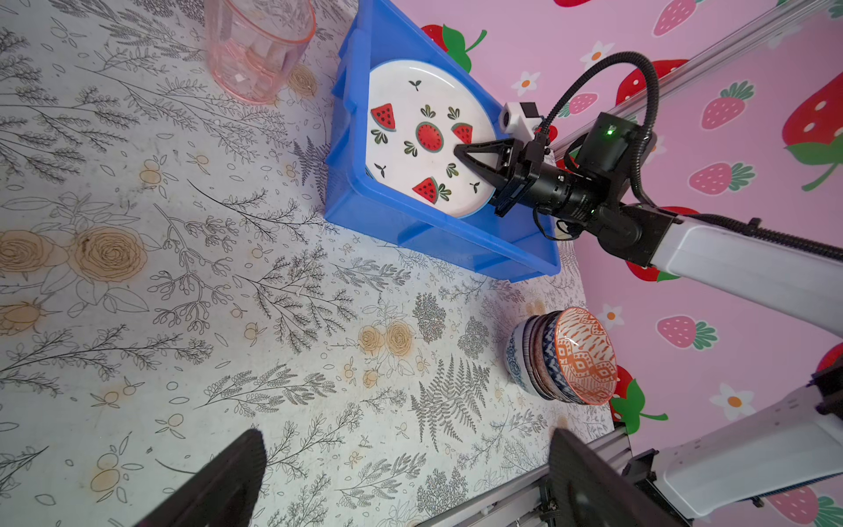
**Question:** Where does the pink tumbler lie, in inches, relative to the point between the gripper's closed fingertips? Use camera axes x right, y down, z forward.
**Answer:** (-4.8, -8.9, 5.8)

